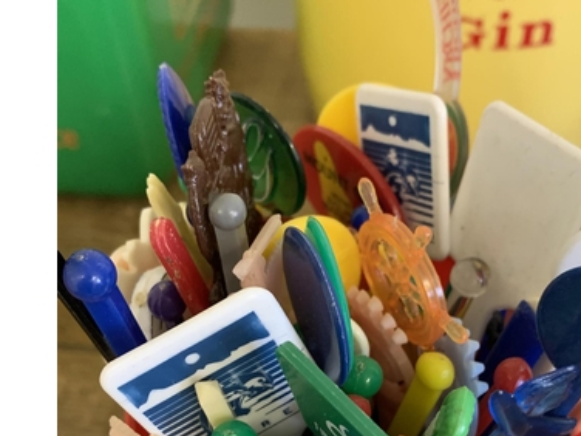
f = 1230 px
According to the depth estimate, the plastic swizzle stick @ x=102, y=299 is 22.4 centimetres from the camera.
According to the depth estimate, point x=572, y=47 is 32.5 centimetres from the camera.
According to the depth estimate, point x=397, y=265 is 24.7 centimetres from the camera.
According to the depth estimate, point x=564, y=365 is 24.0 centimetres from the camera.
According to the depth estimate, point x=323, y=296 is 22.4 centimetres from the camera.
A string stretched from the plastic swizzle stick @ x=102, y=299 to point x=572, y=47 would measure 16.3 centimetres.
